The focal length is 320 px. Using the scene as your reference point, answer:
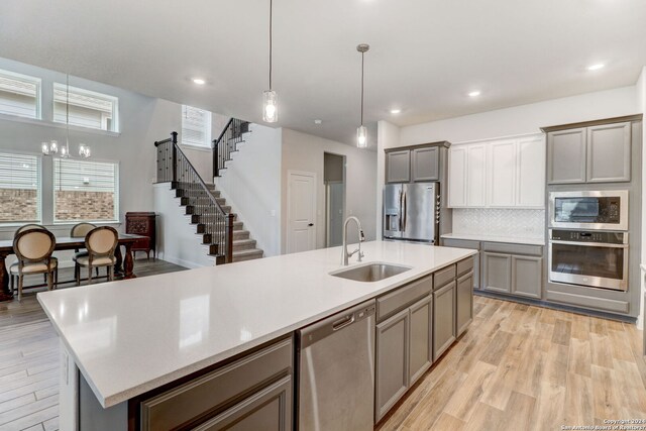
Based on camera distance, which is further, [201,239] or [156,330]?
[201,239]

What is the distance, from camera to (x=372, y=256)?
9.29 ft

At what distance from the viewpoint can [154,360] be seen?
37.7 inches

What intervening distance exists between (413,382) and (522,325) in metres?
2.13

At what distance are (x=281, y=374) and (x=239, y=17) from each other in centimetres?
273

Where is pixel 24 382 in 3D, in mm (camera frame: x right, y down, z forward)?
(-2237, 1249, 2365)

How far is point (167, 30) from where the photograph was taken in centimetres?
281

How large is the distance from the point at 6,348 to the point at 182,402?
3184mm

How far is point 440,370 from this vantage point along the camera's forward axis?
2588mm

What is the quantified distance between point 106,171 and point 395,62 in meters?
7.01

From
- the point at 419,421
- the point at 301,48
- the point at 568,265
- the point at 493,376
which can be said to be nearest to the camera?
the point at 419,421

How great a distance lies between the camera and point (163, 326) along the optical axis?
1.22m

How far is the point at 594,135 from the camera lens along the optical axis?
3766 millimetres

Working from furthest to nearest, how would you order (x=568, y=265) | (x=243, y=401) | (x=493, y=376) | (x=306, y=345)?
(x=568, y=265)
(x=493, y=376)
(x=306, y=345)
(x=243, y=401)

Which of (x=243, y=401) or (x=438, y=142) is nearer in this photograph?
(x=243, y=401)

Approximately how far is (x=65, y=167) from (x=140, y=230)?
6.45 feet

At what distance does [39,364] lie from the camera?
262cm

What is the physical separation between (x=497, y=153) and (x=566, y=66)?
1.45 m

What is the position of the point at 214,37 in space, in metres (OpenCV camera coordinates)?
(-1.01, -1.65, 2.94)

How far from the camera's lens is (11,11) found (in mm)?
2549

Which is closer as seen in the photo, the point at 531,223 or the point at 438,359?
the point at 438,359

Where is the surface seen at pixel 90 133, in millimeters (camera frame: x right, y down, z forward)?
(-5114, -1797, 6934)

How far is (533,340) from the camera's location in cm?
318
